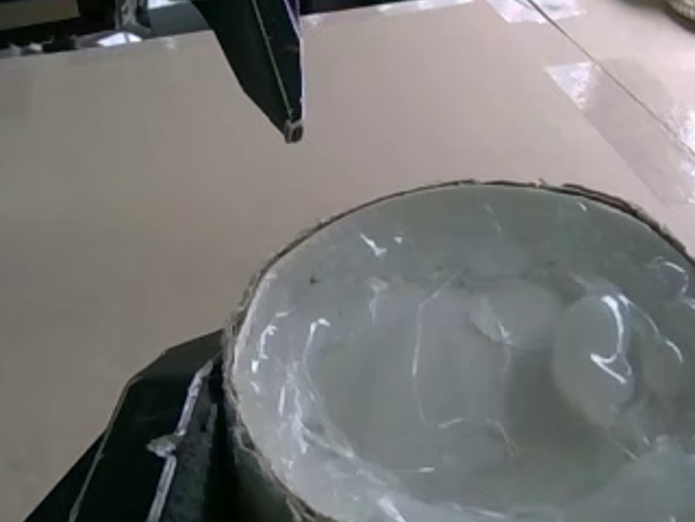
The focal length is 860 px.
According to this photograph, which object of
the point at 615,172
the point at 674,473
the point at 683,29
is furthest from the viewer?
the point at 683,29

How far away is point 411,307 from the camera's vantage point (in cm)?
8.7

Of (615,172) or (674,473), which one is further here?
(615,172)

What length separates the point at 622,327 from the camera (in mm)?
81

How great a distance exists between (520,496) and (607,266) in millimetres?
29

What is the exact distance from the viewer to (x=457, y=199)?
0.316ft

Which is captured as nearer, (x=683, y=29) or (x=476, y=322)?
(x=476, y=322)

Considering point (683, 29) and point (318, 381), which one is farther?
point (683, 29)

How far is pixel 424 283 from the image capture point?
0.291ft

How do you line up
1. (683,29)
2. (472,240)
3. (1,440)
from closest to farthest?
(472,240) < (1,440) < (683,29)

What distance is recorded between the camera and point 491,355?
8.1 cm

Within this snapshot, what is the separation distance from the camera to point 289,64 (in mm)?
172

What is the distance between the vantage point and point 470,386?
7.9cm

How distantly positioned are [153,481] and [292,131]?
4.51 inches

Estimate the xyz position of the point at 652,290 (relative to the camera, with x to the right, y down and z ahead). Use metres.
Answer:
(0.030, 0.003, 0.084)

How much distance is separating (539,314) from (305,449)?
0.027m

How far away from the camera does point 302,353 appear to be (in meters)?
0.083

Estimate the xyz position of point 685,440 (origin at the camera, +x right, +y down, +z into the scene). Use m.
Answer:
(0.029, 0.015, 0.071)

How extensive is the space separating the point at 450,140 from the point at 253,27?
28.3 cm

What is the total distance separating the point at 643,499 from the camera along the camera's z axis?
6.8 centimetres

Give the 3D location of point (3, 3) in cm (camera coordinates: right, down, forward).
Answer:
(-7.8, -5.8, 19.6)

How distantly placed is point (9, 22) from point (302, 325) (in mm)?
147
